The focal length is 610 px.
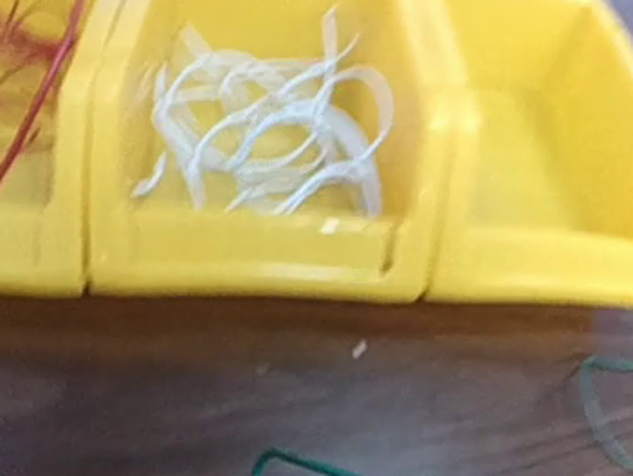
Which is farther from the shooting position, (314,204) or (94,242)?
(314,204)

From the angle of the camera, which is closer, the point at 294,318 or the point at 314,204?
the point at 294,318

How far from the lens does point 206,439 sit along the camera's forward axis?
0.202 m

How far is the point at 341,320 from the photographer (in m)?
0.240

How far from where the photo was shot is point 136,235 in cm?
19.8

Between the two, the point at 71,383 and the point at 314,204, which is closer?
the point at 71,383

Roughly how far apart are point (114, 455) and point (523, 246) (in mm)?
169

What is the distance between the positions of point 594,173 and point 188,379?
225 millimetres

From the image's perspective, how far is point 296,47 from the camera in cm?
32.5

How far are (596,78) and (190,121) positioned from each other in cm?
21.0

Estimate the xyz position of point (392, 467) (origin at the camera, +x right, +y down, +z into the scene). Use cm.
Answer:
(2.6, 8.2, 20.5)

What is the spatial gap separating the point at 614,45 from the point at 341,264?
0.193m

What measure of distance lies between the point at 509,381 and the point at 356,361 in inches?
2.54

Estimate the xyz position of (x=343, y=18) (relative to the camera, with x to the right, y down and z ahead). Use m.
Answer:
(0.011, -0.116, 0.310)

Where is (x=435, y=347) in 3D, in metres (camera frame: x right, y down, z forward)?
(0.048, 0.044, 0.239)

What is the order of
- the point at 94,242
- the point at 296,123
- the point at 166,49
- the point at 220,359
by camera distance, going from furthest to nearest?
the point at 296,123
the point at 166,49
the point at 220,359
the point at 94,242

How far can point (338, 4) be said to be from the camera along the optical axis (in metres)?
0.304

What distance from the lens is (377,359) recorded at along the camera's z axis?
9.11 inches

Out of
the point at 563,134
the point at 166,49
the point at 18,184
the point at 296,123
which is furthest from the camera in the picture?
the point at 563,134

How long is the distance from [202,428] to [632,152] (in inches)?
9.02

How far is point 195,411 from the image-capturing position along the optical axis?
20.7cm

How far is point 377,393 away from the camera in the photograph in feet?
0.729

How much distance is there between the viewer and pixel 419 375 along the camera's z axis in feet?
0.752
